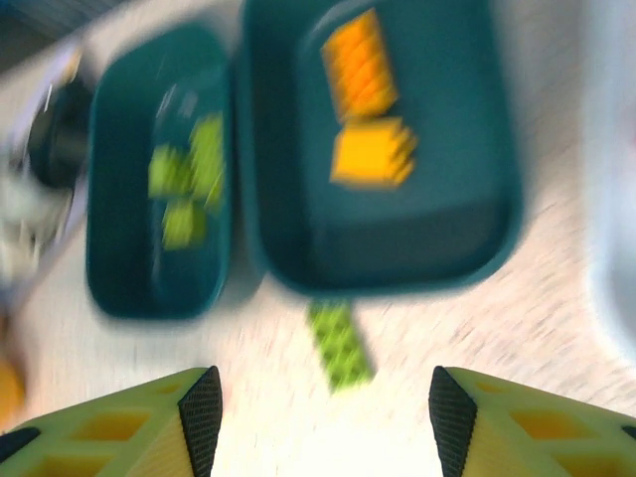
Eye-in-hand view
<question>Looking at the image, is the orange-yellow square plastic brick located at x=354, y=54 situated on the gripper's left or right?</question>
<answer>Right</answer>
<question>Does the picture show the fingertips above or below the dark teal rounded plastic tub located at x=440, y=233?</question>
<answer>Below</answer>
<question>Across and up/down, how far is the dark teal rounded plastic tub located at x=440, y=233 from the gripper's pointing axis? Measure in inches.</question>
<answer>3.1 inches right and 1.4 inches down</answer>
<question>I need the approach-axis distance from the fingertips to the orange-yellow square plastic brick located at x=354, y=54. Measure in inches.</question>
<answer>9.4 inches</answer>
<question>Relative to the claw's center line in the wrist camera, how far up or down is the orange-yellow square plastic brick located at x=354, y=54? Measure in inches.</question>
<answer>2.8 inches up</answer>
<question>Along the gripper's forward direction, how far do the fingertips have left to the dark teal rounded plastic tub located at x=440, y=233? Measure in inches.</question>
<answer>6.5 inches</answer>
